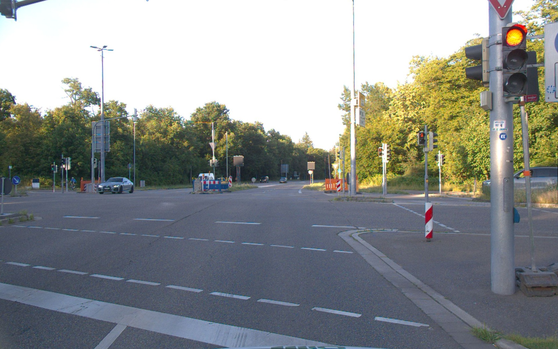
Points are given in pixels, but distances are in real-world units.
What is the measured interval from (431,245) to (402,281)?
340cm

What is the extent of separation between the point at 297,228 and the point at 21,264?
6.69m

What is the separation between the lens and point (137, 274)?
7.05m

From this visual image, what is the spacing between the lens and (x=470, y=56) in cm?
651

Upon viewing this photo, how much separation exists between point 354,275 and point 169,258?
10.9 feet

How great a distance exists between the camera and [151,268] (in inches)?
295

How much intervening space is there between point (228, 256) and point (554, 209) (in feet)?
43.4

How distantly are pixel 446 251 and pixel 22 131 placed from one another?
68.8 meters

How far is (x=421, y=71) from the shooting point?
65.7m

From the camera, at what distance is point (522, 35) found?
18.5 ft

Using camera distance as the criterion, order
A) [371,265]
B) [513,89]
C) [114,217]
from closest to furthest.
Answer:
[513,89] → [371,265] → [114,217]

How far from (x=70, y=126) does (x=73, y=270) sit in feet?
212

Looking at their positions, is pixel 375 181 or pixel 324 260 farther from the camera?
pixel 375 181

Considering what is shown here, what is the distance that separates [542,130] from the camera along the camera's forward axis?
39664 mm

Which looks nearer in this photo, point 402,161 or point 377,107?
point 402,161

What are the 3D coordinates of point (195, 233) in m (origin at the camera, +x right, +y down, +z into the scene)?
(-2.20, 1.46, 11.74)

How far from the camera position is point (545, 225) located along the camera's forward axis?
41.4 feet

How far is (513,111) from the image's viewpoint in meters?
5.92

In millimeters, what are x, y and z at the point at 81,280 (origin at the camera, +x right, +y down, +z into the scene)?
(-2854, 1468, 6629)

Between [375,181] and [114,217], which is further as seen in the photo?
[375,181]

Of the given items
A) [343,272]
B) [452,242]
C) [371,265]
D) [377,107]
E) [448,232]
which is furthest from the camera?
[377,107]

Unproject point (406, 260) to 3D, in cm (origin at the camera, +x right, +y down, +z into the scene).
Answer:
(214, 147, 815)

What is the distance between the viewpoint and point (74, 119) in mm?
78162
